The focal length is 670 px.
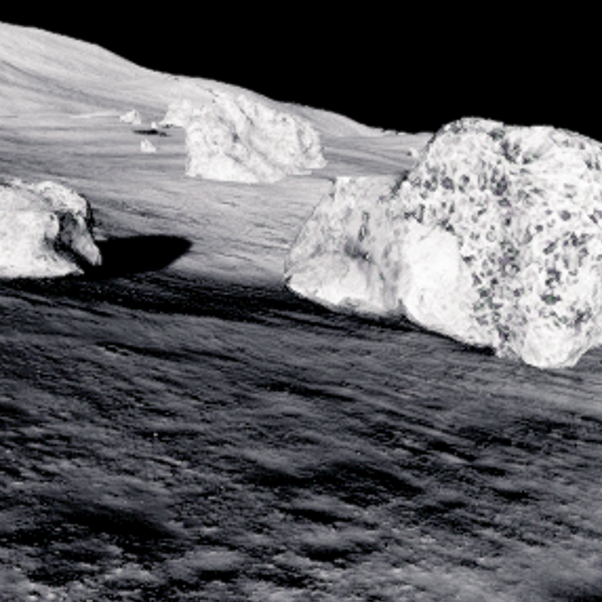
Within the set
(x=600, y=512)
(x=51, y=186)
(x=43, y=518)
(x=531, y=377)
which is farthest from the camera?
(x=51, y=186)

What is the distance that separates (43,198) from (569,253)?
16683 mm

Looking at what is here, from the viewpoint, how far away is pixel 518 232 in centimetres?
2006

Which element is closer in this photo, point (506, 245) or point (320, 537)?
point (320, 537)

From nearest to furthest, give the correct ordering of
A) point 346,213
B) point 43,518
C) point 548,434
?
point 43,518
point 548,434
point 346,213

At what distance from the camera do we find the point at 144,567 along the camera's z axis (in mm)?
7260

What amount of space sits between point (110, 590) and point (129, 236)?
36013mm

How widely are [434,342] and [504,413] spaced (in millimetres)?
8039

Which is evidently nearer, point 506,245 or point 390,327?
point 506,245

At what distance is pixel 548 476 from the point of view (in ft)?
37.9

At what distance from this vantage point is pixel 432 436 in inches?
509

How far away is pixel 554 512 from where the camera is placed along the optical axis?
32.9ft

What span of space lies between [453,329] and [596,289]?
15.5 ft

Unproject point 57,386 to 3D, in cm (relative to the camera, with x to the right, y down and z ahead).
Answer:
(-403, 156, 1266)

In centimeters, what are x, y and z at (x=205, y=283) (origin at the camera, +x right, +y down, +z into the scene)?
(-382, -59, 3117)

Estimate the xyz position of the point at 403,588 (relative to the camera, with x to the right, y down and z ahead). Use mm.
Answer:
(1166, 3327, 7367)

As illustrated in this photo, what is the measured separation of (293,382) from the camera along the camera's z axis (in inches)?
607

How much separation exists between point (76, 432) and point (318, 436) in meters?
3.83

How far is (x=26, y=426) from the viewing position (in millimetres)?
10654

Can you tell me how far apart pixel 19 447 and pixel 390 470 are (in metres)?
5.32

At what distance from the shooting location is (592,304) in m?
20.0

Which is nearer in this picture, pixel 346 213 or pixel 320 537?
pixel 320 537

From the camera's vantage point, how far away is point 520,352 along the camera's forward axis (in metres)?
20.9
